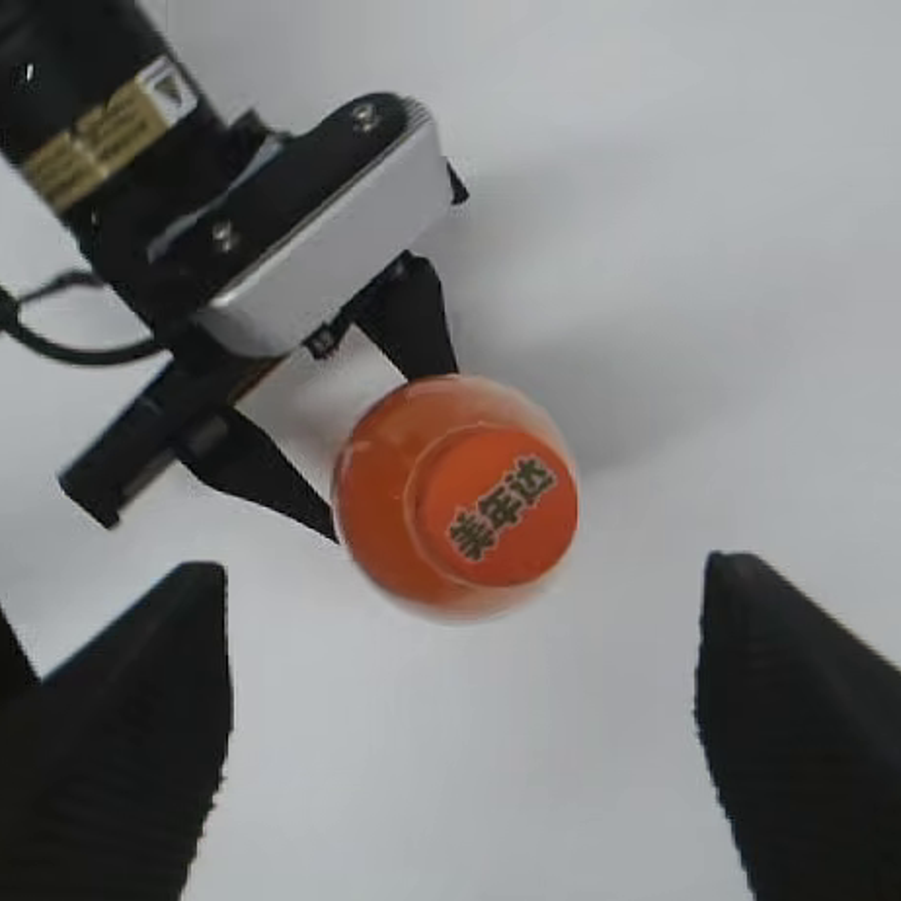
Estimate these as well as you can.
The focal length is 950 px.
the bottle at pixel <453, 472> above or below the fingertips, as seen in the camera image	above
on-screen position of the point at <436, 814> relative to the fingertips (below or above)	below
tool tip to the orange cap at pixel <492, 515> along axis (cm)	5.0
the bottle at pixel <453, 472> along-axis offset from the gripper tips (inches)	2.2
